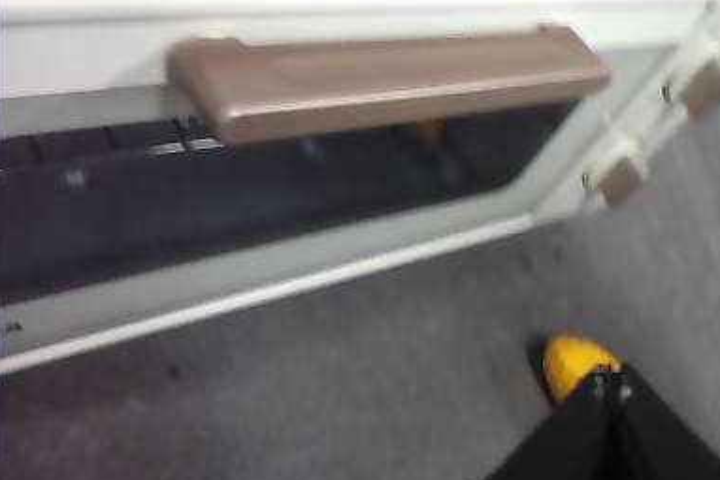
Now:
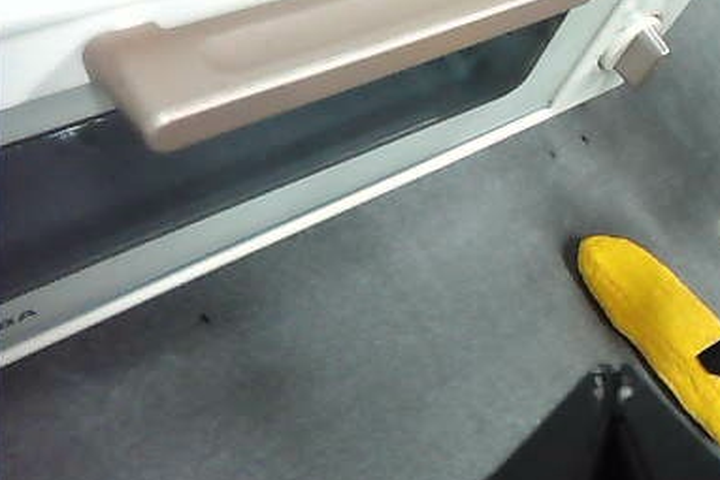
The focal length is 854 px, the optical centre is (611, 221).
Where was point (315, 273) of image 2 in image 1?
[288, 343]
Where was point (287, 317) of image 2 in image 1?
[254, 380]
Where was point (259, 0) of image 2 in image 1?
[325, 39]
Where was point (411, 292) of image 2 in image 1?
[378, 373]
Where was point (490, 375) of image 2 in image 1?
[446, 464]
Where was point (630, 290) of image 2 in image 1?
hidden
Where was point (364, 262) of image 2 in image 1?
[337, 339]
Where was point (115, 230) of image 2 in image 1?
[125, 252]
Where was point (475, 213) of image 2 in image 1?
[448, 308]
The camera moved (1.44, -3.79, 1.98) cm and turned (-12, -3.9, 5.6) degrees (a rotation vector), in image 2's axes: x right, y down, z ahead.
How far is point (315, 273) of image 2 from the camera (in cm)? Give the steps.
In image 1: (288, 343)
Lens distortion: small
With the camera's turn undone = (288, 343) rotated by (12, 3.9, -5.6) degrees = (360, 190)
Shift in y = 190 - 273 = -83 px
Pixels from centre = 190 - 221 = -31 px
Depth = (focal length × move down - pixels from centre × move ahead) / shift = (854 × (-3.79) - (-31) × 1.98) / (-83) = (-3236.66 - (-61.38)) / (-83) = -3175.28 / (-83) = 38.3 cm
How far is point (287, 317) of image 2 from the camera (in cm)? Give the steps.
In image 1: (254, 380)
Lens distortion: small
With the camera's turn undone = (254, 380) rotated by (12, 3.9, -5.6) degrees = (335, 228)
Shift in y = 228 - 317 = -89 px
Pixels from centre = 228 - 221 = 7 px
Depth = (focal length × move down - pixels from centre × move ahead) / shift = (854 × (-3.79) - 7 × 1.98) / (-89) = (-3236.66 - 13.86) / (-89) = -3250.52 / (-89) = 36.5 cm
